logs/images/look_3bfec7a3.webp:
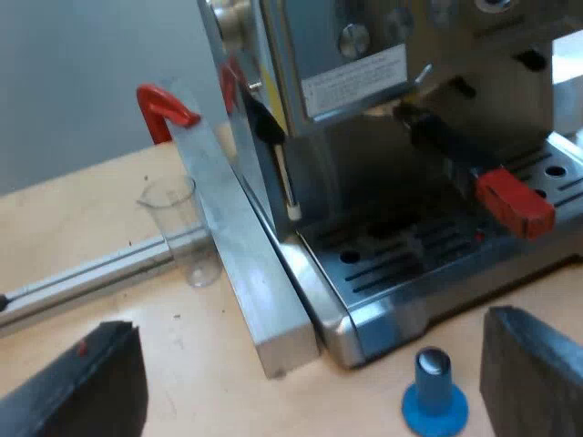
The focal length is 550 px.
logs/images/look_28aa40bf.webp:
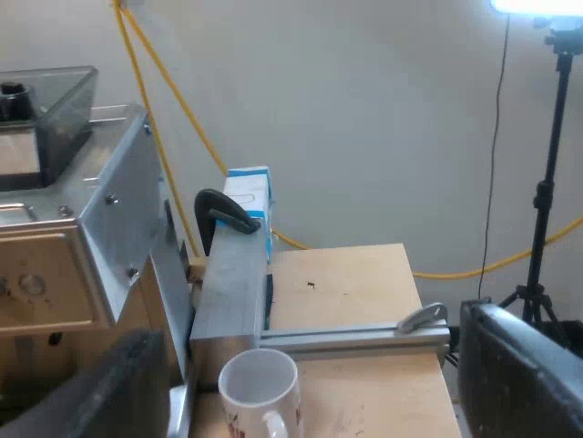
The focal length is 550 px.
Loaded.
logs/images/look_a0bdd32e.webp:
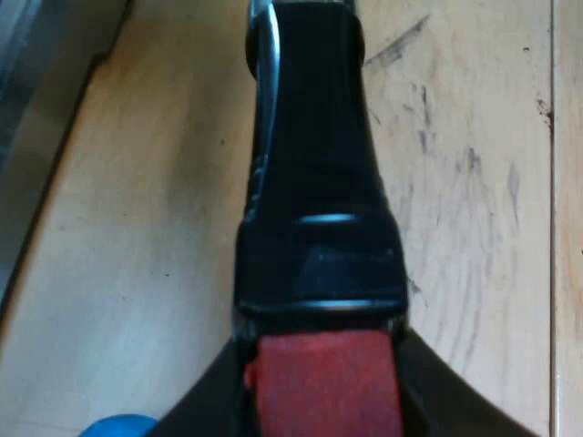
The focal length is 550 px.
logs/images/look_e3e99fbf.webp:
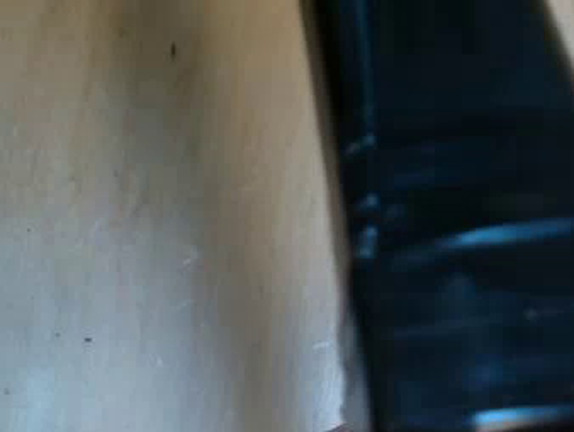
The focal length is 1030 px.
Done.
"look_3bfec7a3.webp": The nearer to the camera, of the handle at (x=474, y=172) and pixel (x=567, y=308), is the handle at (x=474, y=172).
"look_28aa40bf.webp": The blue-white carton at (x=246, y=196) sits 92.3 cm from the camera.
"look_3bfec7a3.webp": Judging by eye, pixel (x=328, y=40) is 32.0 cm from the camera.
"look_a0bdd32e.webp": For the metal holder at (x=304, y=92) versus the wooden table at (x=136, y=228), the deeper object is the wooden table.
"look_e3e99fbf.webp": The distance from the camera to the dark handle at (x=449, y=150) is 8.3 cm.
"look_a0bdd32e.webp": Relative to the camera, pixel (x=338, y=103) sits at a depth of 10.0 cm.
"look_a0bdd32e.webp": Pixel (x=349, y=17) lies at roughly 11.2 cm from the camera.
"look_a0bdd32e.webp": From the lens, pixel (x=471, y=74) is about 31.8 cm away.
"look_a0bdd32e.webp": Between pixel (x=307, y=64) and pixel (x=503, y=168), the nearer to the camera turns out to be pixel (x=307, y=64).
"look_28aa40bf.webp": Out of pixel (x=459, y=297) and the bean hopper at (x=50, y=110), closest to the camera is the bean hopper at (x=50, y=110).
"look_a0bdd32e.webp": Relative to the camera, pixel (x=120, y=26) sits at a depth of 30.5 cm.
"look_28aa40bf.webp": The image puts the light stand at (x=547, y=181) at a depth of 108.6 cm.
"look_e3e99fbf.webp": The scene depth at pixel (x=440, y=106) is 8.5 cm.
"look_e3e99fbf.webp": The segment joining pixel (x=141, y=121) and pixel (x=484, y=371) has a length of 18.9 cm.
